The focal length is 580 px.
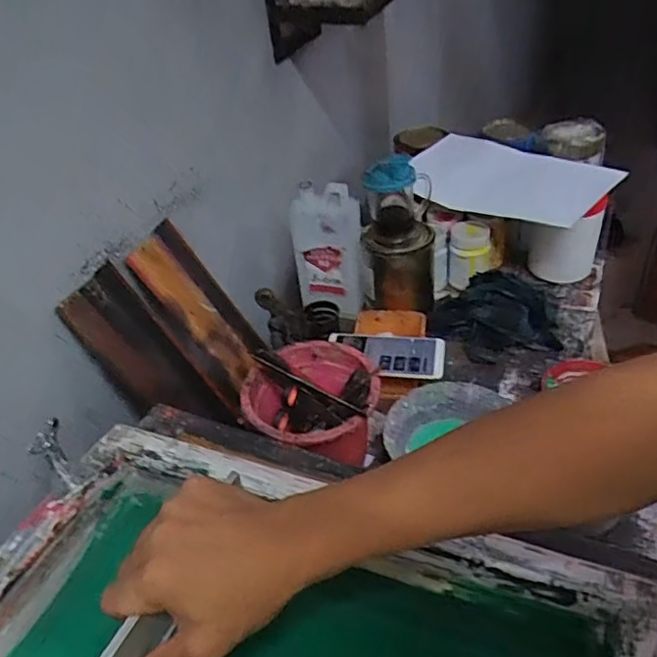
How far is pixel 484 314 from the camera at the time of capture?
0.841m

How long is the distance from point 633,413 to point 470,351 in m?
0.540

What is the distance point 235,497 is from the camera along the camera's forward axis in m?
0.371

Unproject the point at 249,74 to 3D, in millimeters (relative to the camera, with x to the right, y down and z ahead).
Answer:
(-127, -408, 928)

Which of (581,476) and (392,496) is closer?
(581,476)

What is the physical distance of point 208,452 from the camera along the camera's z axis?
50.1 centimetres

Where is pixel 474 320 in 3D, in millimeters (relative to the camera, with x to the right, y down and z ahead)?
(213, -12, 846)

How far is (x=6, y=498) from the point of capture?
0.585 meters

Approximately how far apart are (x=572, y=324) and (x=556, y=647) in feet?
1.835

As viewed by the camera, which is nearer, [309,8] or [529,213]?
[309,8]

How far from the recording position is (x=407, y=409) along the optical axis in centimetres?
69.7

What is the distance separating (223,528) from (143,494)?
19.7 cm

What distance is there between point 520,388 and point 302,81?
630 mm

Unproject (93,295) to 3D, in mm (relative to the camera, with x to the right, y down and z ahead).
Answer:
(-250, -35, 617)

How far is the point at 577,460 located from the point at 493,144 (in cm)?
82.1

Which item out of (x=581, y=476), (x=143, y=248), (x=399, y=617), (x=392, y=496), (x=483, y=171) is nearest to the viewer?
(x=581, y=476)

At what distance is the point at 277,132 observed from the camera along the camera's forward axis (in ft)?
3.393

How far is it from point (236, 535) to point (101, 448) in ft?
0.723

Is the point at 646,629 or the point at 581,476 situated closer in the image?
the point at 581,476

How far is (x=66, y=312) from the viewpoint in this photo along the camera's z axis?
592 mm

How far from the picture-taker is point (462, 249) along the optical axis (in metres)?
0.917

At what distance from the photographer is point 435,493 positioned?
1.063 ft

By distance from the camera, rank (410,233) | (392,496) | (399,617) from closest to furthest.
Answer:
(392,496)
(399,617)
(410,233)
